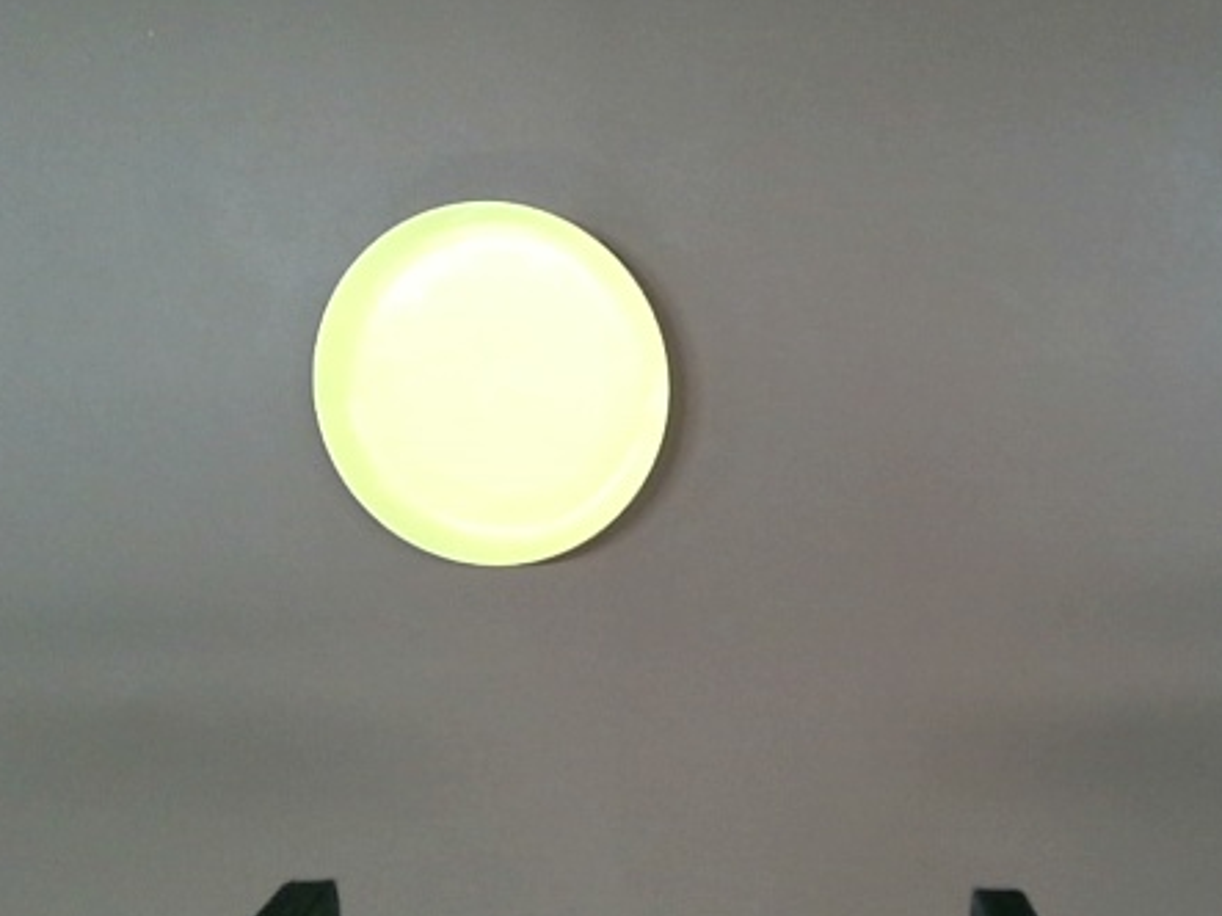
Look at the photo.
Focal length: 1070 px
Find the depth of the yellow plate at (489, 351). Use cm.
Approx. 55.7 cm
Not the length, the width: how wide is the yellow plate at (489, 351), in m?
Approx. 0.184 m
